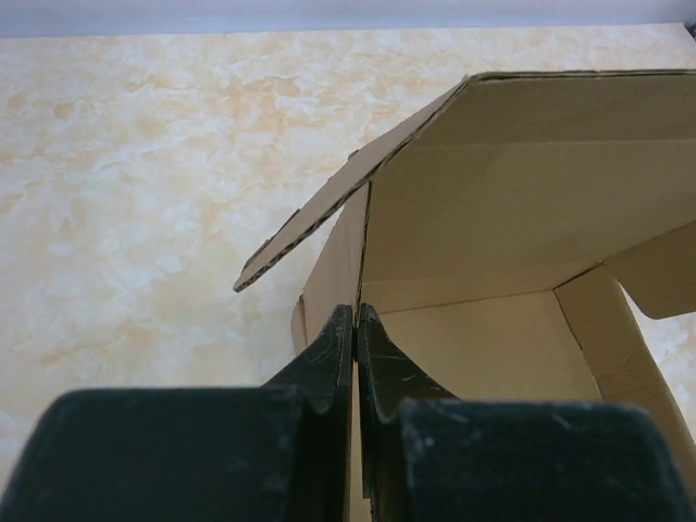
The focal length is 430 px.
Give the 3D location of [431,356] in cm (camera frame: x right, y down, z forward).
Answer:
(6.3, 7.7, 34.7)

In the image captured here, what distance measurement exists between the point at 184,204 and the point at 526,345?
31.7 cm

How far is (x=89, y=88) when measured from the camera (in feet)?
1.264

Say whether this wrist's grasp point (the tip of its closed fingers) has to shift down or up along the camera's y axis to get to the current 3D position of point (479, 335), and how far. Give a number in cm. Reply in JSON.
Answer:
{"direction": "down", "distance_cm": 4.4}

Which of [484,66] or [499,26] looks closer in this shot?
[484,66]

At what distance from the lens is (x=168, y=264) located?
1.104ft

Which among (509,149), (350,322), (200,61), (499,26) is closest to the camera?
(350,322)

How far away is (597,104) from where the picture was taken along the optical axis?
13.5 centimetres

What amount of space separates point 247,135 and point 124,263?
0.161 metres

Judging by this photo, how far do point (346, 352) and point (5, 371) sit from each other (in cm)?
30.4

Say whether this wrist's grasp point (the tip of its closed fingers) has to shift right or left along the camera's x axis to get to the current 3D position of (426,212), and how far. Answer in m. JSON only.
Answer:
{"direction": "right", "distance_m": 0.031}

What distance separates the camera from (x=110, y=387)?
293mm

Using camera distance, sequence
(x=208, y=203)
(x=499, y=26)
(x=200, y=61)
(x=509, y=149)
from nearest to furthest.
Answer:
(x=509, y=149) → (x=208, y=203) → (x=200, y=61) → (x=499, y=26)

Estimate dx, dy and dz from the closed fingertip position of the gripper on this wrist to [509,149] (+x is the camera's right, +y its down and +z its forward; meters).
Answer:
(0.054, -0.059, 0.001)

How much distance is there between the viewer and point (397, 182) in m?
0.157

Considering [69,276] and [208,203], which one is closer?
[69,276]

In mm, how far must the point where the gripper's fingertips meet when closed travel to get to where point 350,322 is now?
25

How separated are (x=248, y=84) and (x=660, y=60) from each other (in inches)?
22.76

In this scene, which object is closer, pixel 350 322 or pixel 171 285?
pixel 350 322

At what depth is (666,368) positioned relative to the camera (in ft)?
1.296

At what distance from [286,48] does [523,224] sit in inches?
13.93

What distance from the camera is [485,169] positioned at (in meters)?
0.160

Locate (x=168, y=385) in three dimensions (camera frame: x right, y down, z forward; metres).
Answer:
(-0.133, 0.089, 0.302)

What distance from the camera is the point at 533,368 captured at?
14.10 inches

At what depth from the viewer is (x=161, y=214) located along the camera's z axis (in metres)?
0.352

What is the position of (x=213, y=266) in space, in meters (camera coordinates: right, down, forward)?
(-0.113, 0.004, 0.344)

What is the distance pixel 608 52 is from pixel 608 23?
0.068m
